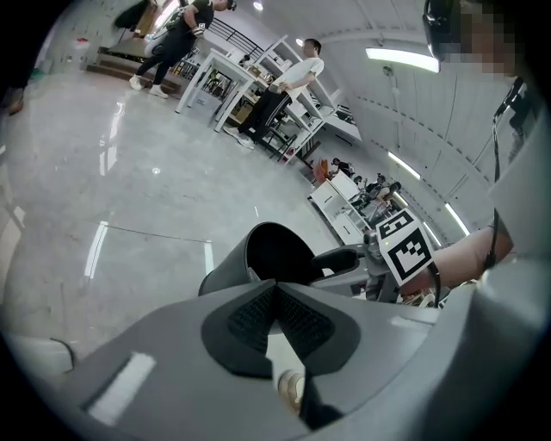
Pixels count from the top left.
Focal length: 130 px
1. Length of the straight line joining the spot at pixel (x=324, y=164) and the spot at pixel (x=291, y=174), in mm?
2136 millimeters
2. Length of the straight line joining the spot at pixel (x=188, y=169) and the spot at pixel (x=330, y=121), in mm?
6760 millimeters
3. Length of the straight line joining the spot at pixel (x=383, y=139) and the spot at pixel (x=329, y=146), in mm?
2389 millimeters
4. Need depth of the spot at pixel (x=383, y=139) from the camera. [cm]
313.2 centimeters
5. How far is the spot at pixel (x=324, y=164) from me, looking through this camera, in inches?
159.8 inches
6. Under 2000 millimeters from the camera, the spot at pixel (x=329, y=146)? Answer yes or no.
No
